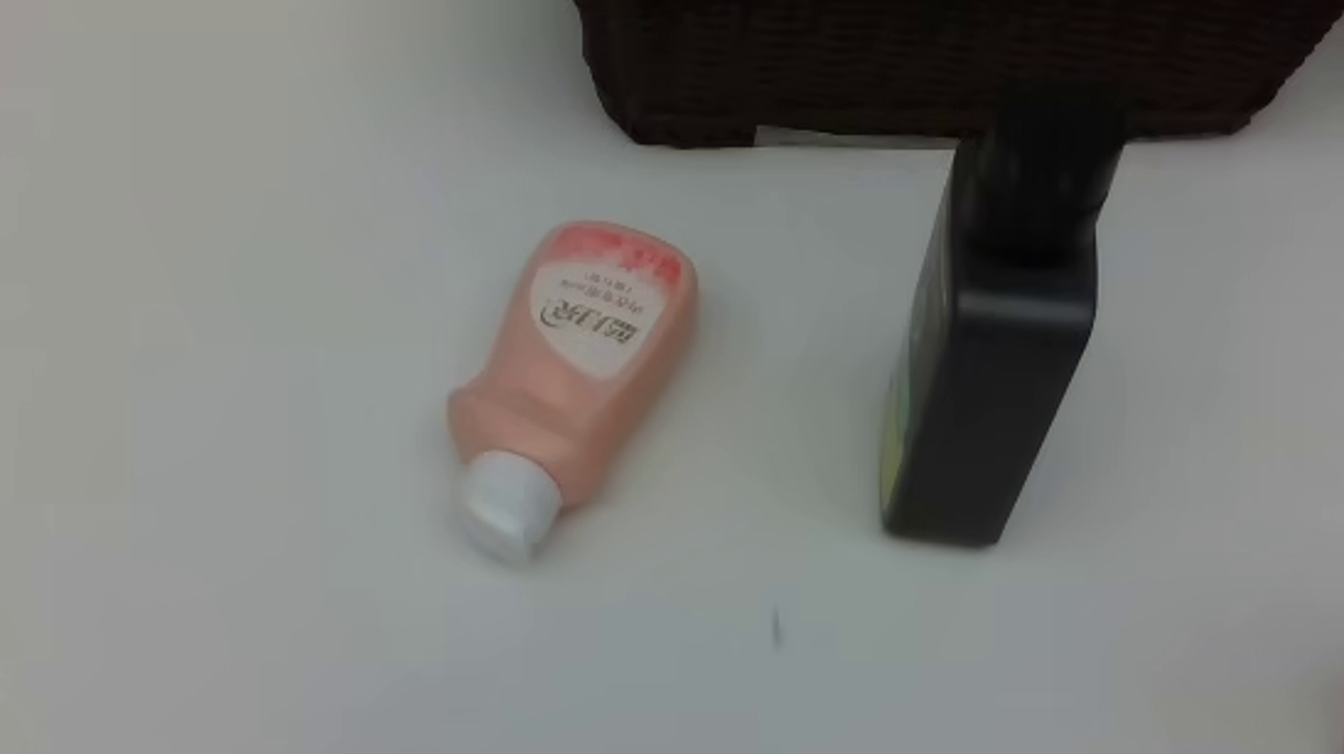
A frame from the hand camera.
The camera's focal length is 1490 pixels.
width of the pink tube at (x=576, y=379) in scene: 49 millimeters
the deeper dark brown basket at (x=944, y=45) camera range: 487 millimeters
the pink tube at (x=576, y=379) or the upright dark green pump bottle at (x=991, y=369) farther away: The pink tube
